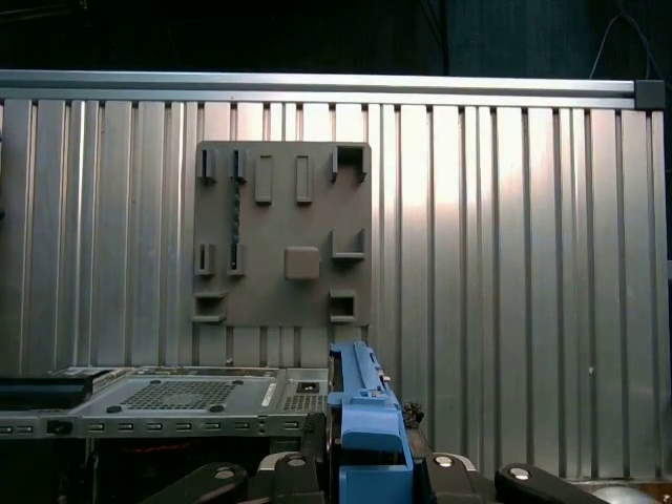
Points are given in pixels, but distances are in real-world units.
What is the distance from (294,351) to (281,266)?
0.332ft

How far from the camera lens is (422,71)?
1.33 meters

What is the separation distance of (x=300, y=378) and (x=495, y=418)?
0.788 feet

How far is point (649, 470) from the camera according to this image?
0.50m

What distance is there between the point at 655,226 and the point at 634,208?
0.03m

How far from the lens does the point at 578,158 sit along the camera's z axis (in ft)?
1.67

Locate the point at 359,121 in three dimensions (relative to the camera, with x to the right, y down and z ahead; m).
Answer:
(0.029, -0.165, 0.504)

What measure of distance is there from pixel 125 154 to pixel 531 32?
139.8 cm

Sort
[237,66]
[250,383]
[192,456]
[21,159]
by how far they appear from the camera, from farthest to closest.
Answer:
[237,66], [21,159], [192,456], [250,383]

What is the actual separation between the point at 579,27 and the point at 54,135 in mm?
1572

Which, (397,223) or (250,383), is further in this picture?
(397,223)

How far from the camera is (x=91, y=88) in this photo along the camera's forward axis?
493 mm

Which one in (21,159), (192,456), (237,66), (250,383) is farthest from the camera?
(237,66)

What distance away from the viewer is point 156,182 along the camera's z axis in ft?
1.62

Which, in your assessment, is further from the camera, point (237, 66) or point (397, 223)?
point (237, 66)

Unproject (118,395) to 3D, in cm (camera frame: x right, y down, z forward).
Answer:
(-19.3, 12.3, 36.5)

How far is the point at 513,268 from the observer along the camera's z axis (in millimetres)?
501

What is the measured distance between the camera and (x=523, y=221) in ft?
1.65

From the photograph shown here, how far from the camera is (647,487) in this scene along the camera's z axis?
1.593ft

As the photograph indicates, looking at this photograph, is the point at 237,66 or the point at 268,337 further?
the point at 237,66

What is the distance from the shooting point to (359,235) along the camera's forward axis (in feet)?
1.58

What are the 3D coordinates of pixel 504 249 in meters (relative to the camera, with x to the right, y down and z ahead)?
(0.204, -0.009, 0.502)

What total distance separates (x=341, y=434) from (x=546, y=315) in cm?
45.8
